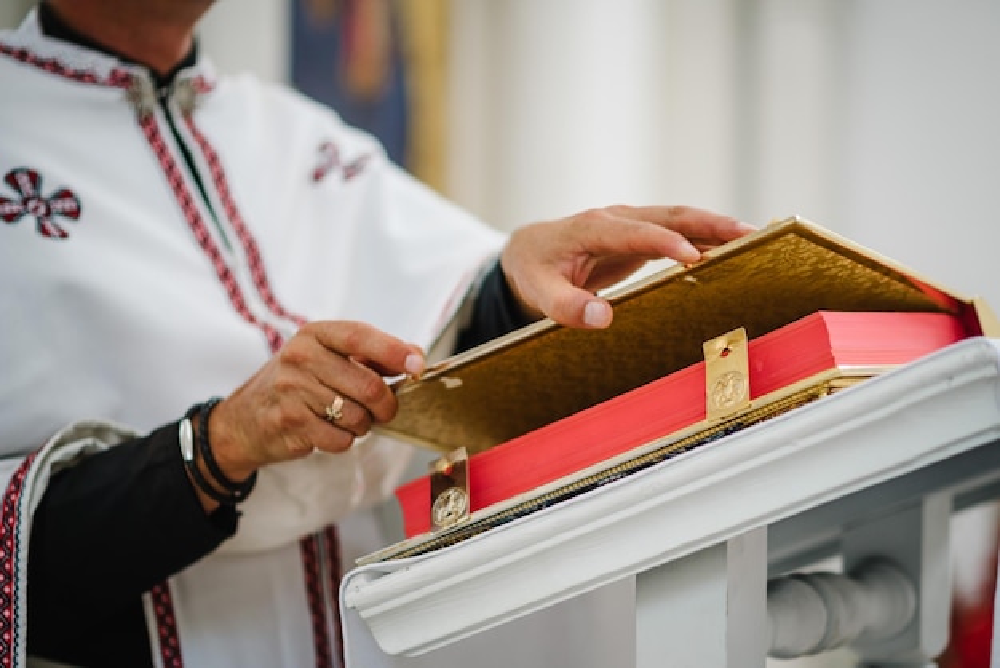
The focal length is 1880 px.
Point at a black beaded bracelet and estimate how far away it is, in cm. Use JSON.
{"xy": [210, 459], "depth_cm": 134.3}
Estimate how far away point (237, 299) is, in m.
1.620
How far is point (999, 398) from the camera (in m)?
0.939
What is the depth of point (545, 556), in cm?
103.8
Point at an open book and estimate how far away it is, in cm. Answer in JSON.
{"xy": [649, 357], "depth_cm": 121.4}
